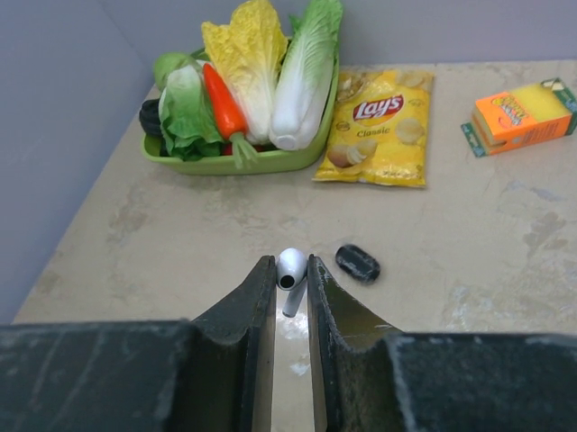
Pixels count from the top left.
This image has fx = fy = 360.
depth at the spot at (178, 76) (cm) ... 57.1
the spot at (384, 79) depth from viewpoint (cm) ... 61.7
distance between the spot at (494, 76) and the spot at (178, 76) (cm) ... 52.2
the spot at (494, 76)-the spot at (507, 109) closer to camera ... spot at (507, 109)
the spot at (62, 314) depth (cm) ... 61.2
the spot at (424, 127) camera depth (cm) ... 55.2
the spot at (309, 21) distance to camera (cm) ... 56.0
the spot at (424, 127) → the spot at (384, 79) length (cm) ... 12.8
